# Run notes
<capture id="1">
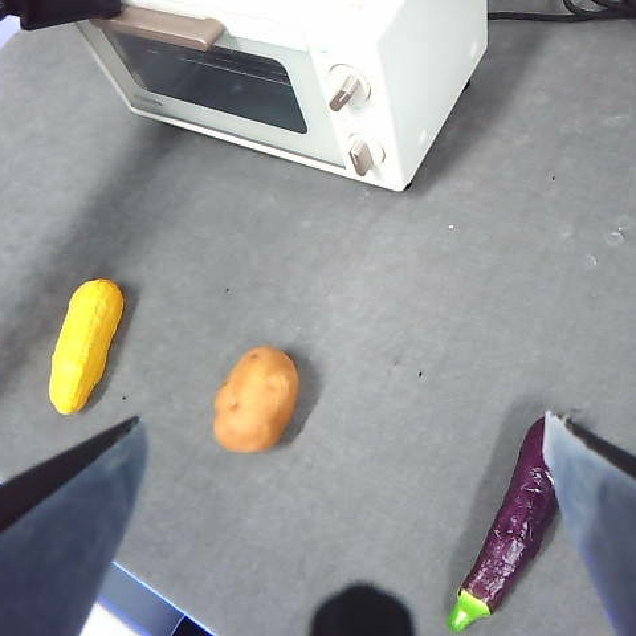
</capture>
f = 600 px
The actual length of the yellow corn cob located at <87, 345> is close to 0.135 meters.
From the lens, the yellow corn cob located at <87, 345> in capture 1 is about 0.556 meters away.
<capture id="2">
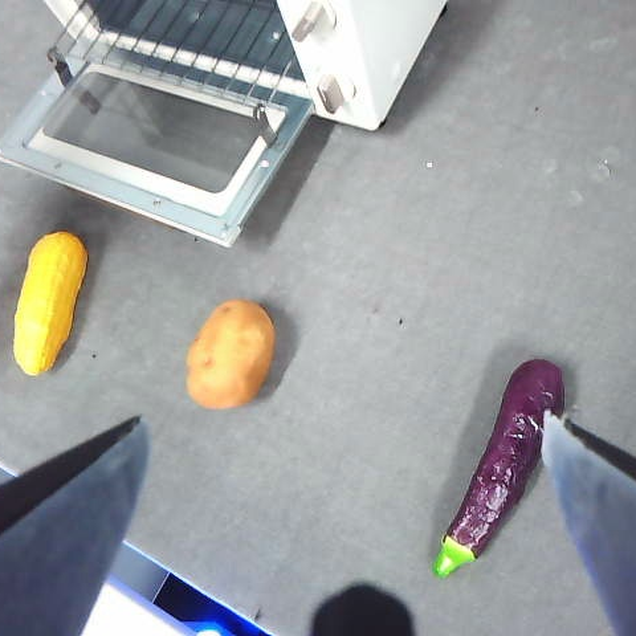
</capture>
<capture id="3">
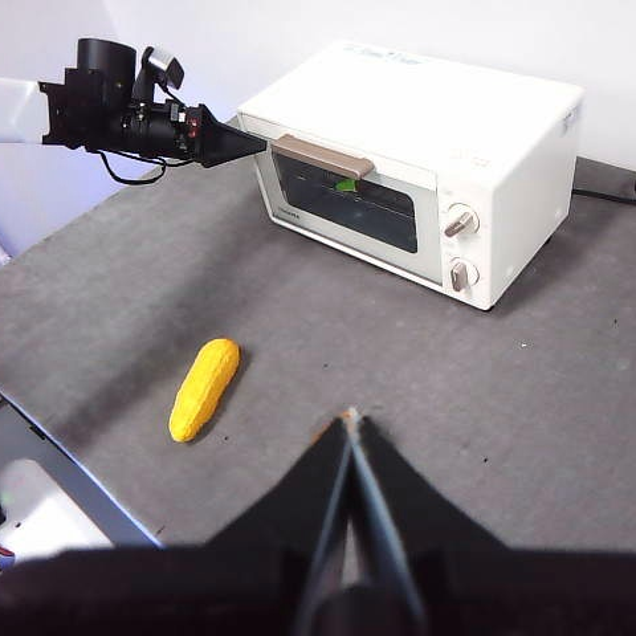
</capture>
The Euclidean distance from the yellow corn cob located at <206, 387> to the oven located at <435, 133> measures 0.372 meters.
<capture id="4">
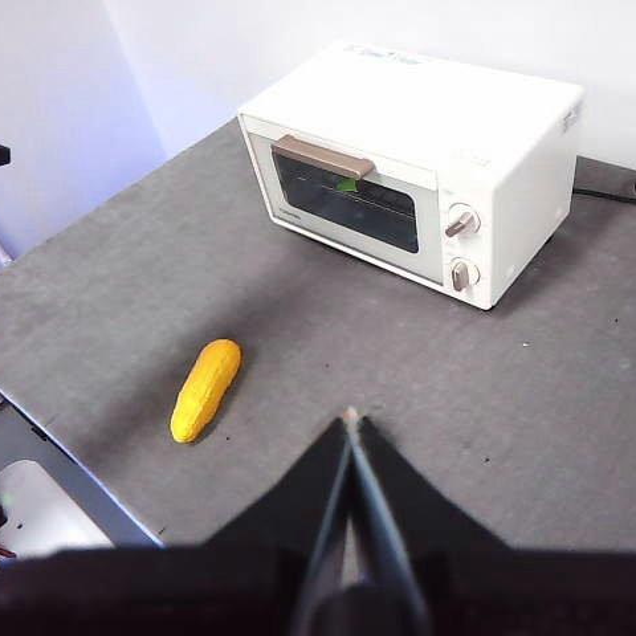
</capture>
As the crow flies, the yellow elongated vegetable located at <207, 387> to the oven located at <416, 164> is 0.330 meters.
